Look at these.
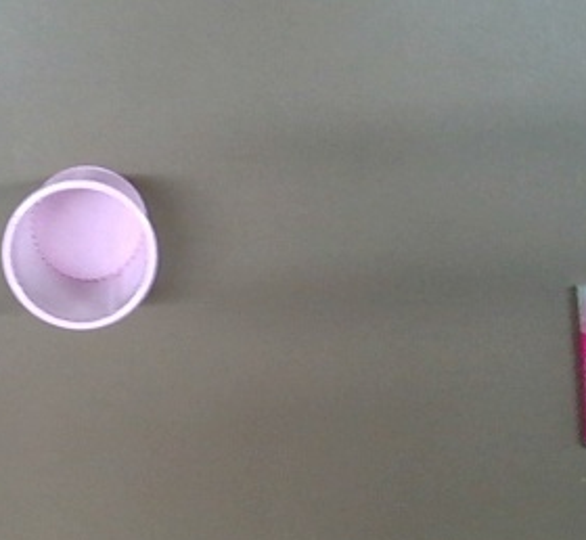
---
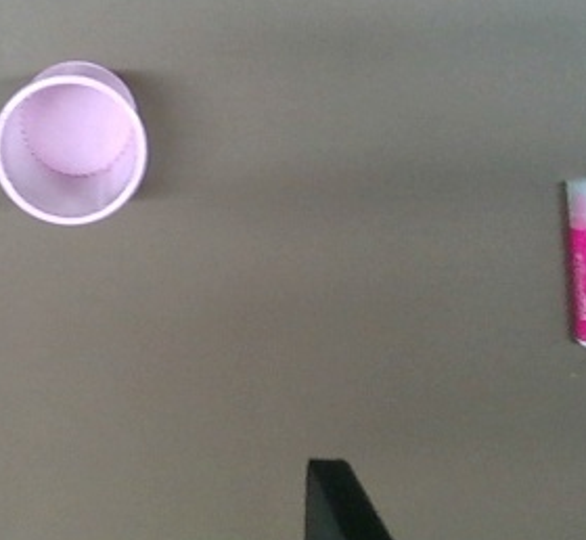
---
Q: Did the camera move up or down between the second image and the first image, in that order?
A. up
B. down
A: A. up
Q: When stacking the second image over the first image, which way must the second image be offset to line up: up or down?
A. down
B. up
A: A. down
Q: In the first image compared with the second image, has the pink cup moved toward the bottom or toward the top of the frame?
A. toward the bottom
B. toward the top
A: A. toward the bottom
